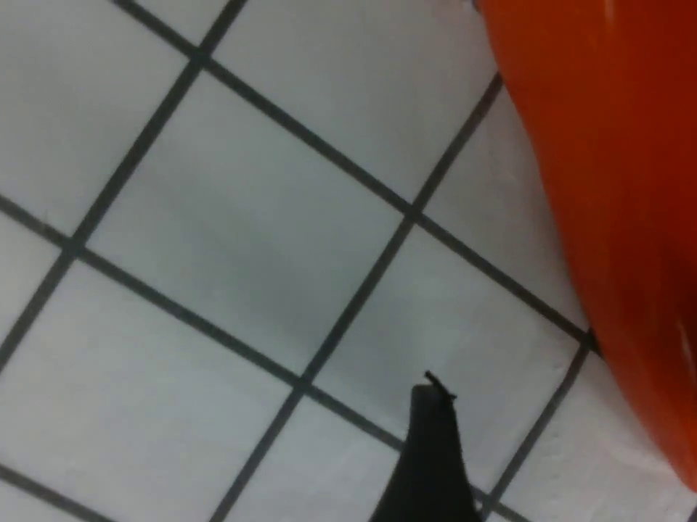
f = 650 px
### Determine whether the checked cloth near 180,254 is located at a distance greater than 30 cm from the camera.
No

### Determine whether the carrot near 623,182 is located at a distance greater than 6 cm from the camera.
Yes

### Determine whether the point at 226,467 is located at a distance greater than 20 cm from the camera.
No

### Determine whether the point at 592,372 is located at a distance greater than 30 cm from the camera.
No

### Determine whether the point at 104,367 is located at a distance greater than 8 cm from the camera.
Yes

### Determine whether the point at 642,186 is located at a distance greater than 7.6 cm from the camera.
Yes

